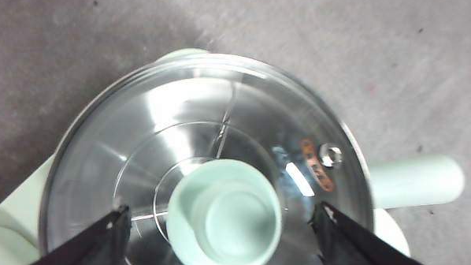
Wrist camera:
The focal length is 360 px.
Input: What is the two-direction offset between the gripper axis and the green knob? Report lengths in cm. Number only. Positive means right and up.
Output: [0.0, -0.4]
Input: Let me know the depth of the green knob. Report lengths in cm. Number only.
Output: 12.8
